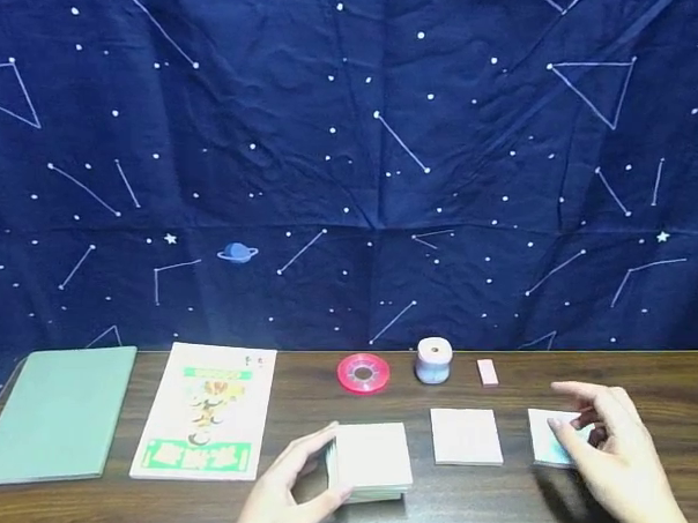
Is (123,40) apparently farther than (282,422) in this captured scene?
No

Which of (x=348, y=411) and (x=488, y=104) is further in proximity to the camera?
(x=348, y=411)

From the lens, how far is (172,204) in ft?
2.19

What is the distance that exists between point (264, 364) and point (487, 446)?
0.31m

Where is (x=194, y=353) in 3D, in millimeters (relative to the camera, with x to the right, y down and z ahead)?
(-214, 141, 772)

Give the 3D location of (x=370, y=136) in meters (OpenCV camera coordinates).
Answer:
(0.024, -0.153, 0.627)

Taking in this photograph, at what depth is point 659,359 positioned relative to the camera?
2.586 feet

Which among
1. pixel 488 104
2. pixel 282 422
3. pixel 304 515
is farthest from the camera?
pixel 282 422

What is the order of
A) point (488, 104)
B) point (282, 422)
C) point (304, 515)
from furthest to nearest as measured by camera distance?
point (282, 422) > point (488, 104) > point (304, 515)

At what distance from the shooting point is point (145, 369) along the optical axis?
30.22 inches

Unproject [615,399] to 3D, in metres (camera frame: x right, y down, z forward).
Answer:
(0.266, 0.153, 0.568)

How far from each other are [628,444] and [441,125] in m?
0.40

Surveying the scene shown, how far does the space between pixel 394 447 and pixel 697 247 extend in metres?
0.47

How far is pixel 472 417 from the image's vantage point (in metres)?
0.70

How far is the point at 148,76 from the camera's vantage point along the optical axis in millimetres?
571

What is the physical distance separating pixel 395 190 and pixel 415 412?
31.4 cm

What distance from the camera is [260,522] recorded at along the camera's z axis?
1.718ft

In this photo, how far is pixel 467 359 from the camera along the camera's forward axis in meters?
0.78

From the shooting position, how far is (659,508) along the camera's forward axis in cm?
50.5

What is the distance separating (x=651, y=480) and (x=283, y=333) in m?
0.47

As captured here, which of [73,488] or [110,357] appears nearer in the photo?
[73,488]

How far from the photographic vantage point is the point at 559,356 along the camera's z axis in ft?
2.59

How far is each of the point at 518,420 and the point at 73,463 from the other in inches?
21.05
